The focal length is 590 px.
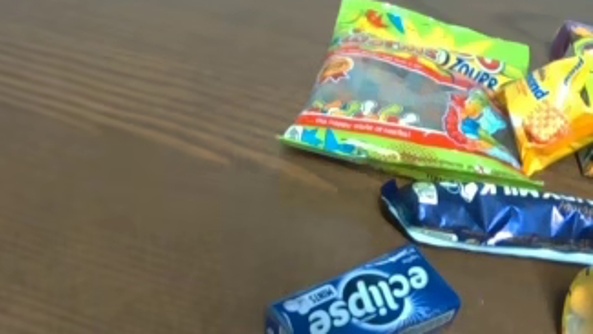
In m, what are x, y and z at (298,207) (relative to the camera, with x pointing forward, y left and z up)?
(0.315, -0.001, -0.022)

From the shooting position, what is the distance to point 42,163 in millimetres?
323

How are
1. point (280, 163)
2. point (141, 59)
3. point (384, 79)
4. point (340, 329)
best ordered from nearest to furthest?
point (340, 329) < point (280, 163) < point (384, 79) < point (141, 59)

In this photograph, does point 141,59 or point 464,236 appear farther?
point 141,59

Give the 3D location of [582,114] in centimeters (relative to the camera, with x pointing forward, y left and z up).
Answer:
(33.3, -16.5, 3.1)

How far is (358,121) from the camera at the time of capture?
0.335 m

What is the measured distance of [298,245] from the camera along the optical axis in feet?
0.969

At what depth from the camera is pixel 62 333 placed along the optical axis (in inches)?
9.87

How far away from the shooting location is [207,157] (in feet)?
1.107

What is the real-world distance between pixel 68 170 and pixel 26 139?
35 mm

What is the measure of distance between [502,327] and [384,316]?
6.7cm

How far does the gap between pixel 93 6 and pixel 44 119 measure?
12.9cm

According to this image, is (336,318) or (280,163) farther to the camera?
(280,163)

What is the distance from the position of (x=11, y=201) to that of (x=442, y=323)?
8.53 inches

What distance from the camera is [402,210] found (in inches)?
11.52

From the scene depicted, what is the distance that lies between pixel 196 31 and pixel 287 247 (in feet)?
0.663

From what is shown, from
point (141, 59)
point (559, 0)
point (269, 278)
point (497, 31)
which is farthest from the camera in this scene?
point (559, 0)

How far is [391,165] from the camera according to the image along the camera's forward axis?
1.074ft

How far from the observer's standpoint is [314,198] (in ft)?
1.054

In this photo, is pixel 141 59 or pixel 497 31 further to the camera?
pixel 497 31

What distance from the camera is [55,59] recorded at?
393 mm

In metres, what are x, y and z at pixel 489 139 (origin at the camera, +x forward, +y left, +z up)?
(0.335, -0.111, 0.016)
